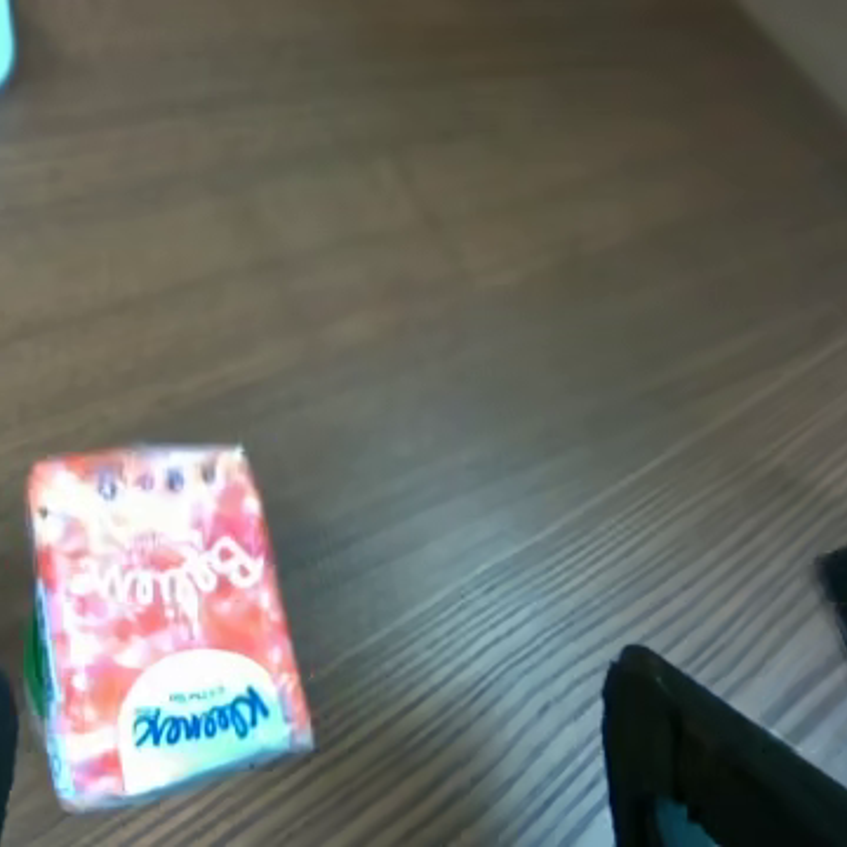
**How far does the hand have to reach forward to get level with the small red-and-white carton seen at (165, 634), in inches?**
2.4 inches from the fingertips.

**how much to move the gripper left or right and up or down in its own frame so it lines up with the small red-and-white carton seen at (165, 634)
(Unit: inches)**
Move 1.2 inches to the left and 1.7 inches down.

